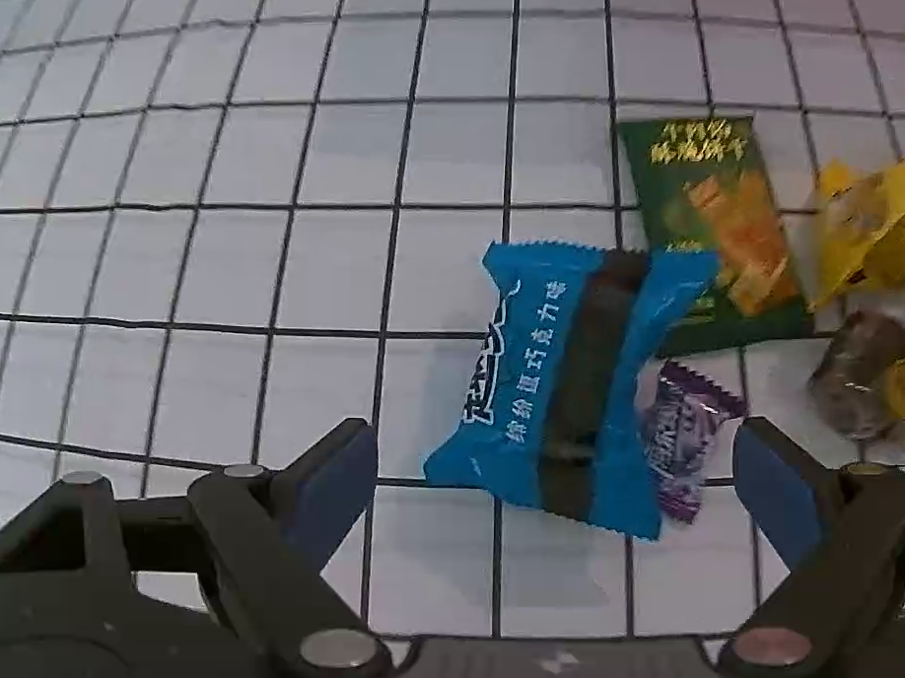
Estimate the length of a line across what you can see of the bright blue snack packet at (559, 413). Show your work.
True size: about 7.3 cm
Edge pixels: (539, 508), (596, 250)
Size in the image = sqrt((596 - 539)^2 + (508 - 250)^2) = 264 px
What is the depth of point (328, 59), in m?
0.281
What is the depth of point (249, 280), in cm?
23.6
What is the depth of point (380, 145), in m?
0.262
